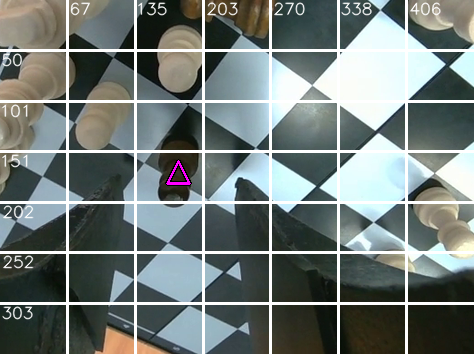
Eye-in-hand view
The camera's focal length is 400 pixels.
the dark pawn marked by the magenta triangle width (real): 1.3 cm
